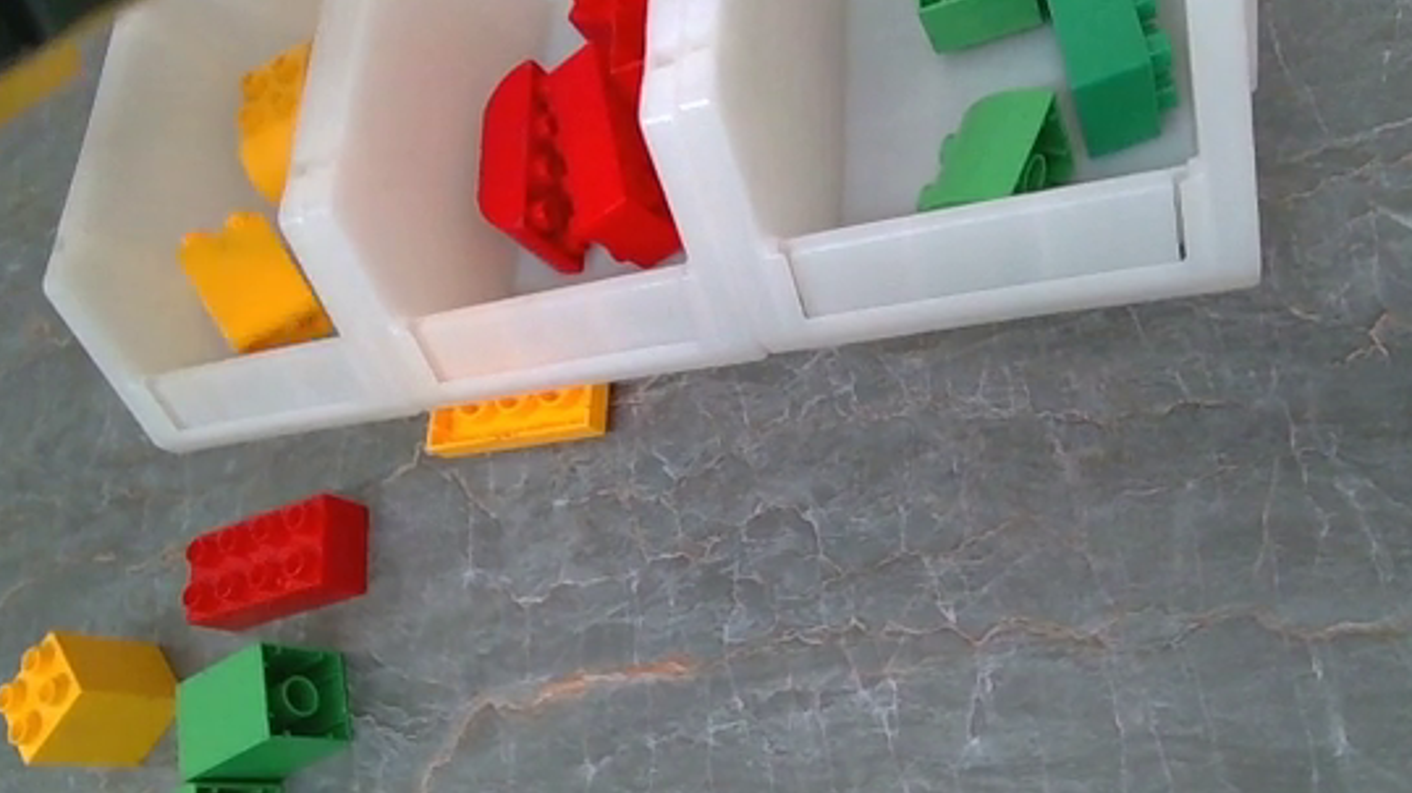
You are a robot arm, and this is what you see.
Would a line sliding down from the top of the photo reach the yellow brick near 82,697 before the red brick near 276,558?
No

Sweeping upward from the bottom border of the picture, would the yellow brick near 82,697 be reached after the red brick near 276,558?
No

